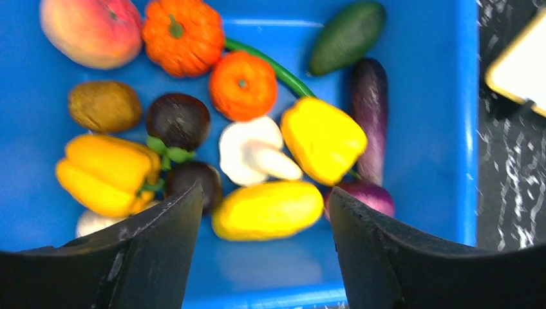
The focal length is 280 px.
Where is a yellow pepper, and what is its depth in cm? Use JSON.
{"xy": [323, 134], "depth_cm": 27.4}
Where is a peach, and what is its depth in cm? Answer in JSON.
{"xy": [89, 27], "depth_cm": 22.9}
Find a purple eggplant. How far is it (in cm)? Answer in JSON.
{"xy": [368, 75], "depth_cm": 30.1}
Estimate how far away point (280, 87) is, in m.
0.326
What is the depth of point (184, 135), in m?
0.266
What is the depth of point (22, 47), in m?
0.224
